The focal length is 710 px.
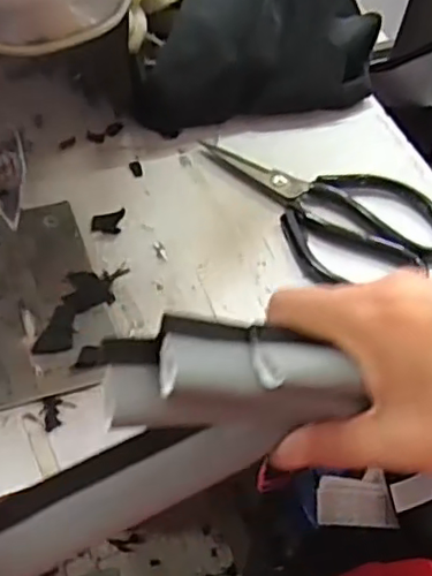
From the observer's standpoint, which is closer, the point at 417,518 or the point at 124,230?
the point at 124,230

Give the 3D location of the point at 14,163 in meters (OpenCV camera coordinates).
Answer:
(-0.079, -0.049, 0.277)

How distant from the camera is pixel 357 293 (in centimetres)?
26.7

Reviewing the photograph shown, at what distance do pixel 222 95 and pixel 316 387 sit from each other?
31.4 cm

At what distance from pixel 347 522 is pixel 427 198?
283 mm

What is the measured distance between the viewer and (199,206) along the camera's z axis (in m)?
0.48

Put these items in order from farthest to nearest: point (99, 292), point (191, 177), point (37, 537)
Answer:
point (191, 177) → point (99, 292) → point (37, 537)

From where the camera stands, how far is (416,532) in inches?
22.80

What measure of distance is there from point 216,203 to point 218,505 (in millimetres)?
674

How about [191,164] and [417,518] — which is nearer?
[191,164]

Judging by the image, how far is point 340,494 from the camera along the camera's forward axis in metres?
0.60

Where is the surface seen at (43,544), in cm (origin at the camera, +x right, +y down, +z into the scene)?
(-6.9, 10.2, 27.1)

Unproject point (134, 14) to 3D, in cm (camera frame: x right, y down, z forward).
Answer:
(-5.6, -18.5, 48.9)

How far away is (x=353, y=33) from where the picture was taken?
0.54 m

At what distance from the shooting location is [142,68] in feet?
1.62

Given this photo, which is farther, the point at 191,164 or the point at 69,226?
the point at 191,164

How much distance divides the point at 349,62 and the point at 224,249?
19.0 cm

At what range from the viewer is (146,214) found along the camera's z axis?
471 mm

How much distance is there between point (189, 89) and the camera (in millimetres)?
505

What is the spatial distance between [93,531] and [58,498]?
2.2 centimetres

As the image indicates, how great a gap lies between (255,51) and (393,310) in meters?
0.31

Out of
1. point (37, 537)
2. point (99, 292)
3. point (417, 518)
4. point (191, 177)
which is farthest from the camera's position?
point (417, 518)

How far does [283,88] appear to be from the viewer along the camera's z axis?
1.747 ft
